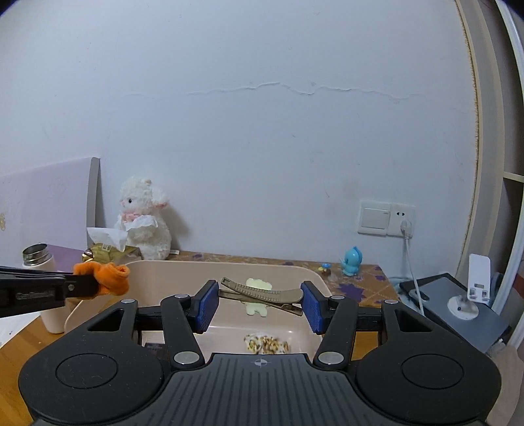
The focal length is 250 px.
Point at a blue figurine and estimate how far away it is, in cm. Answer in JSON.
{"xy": [353, 261], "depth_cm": 56.8}
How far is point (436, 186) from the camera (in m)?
0.56
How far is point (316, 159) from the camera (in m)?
0.59
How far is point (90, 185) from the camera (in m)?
0.64
